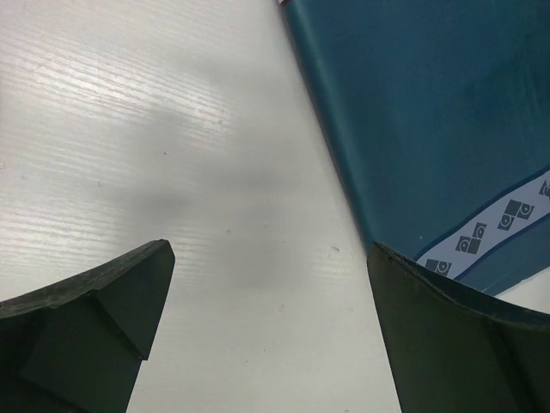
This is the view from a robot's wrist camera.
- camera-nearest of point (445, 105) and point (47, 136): Point (47, 136).
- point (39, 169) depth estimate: 199 mm.
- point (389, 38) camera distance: 246 mm.
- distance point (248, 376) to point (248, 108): 213 mm.
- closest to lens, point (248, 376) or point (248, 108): Point (248, 108).
